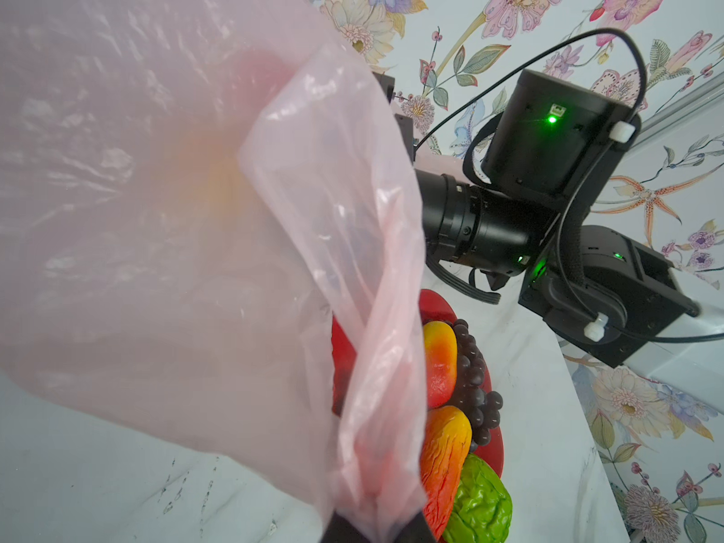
Q1. The surface at column 580, row 453 or the surface at column 540, row 293, farther from camera?
A1. surface at column 580, row 453

Q2. For this image, determine the depth of the surface at column 591, row 504. In mm, please. A rough figure will do. Digits only.
A2. 516

Q3. How far is the surface at column 475, row 203 to the surface at column 580, row 453? In mm, please. A rough figure will do. Digits only.
A3. 615

Q4. Give me the range from the camera to the surface at column 693, row 475. In mm, please. A rough figure will do. Digits only.
A4. 547

Q5. How far is the surface at column 707, row 438 from me, looking through this camera? In mm, please. A rough figure will do. Digits only.
A5. 540

Q6. Depth estimate for the surface at column 350, row 32, please. In mm, please. A rough figure will do. Digits only.
A6. 482

Q7. Camera-to-surface at column 475, row 203 range? In mm, please. A rough figure will do. Digits only.
A7. 194

Q8. Straight-line distance, the surface at column 693, row 475 to the surface at column 707, row 438? In mm, please. A rough figure will do. Digits only.
A8. 71

